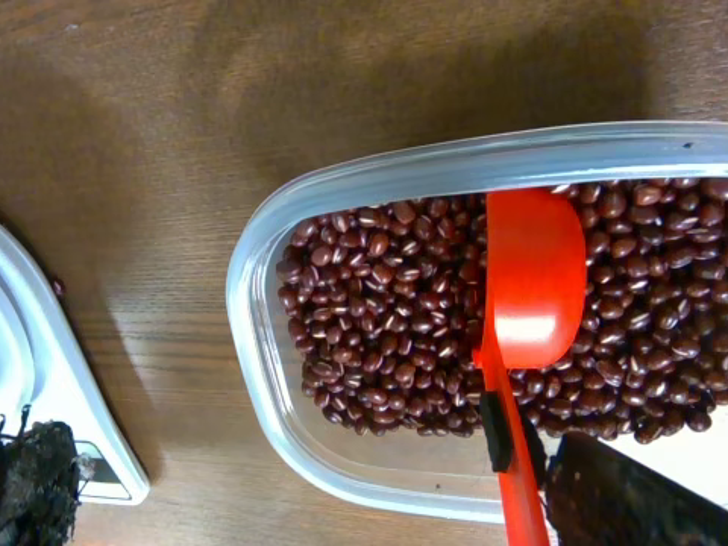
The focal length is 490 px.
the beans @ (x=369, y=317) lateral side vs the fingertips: Right.
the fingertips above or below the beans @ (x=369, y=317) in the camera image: Below.
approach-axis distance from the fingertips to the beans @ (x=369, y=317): 7.2 centimeters.
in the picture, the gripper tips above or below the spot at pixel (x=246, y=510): Above.
